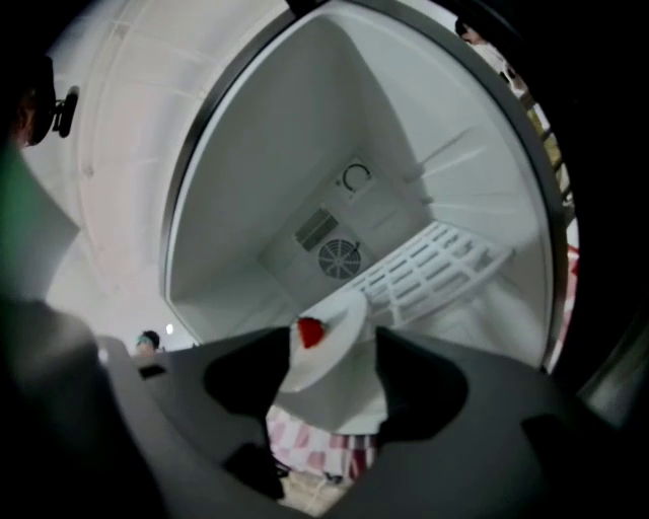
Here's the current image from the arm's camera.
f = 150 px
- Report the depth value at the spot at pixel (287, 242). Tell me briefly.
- Estimated at 32.3 cm.
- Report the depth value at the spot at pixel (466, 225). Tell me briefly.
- Estimated at 12.8 cm.
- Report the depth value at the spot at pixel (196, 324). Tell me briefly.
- Estimated at 18.7 cm.
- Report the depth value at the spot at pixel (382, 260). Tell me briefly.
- Estimated at 25.9 cm.
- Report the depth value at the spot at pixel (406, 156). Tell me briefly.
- Estimated at 14.5 cm.
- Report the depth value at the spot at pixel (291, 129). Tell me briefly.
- Estimated at 11.3 cm.
